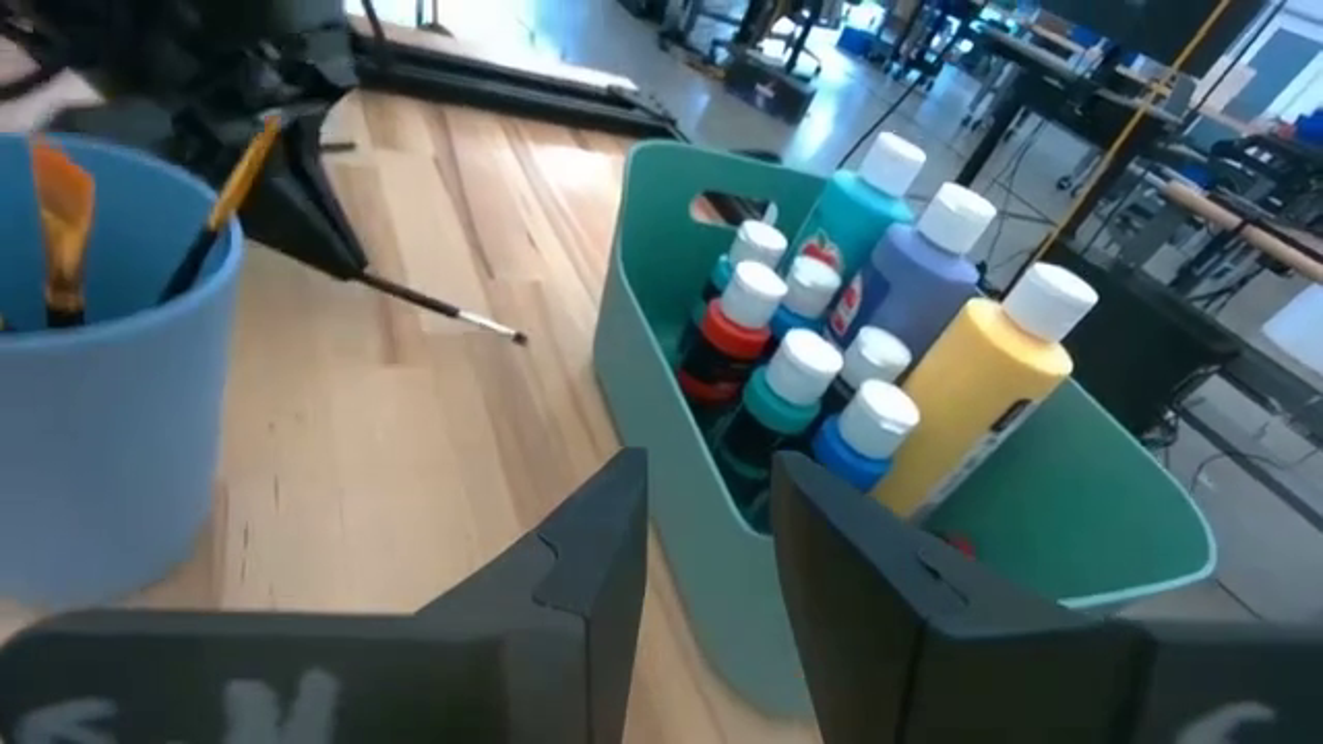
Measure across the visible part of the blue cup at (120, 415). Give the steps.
Real span ≈ 13.5 cm
Endpoints: (120, 147), (120, 594)
Apparent span = 594 − 147 = 447 px
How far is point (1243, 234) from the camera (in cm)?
207.1
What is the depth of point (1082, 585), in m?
0.274
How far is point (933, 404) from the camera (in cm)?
29.3
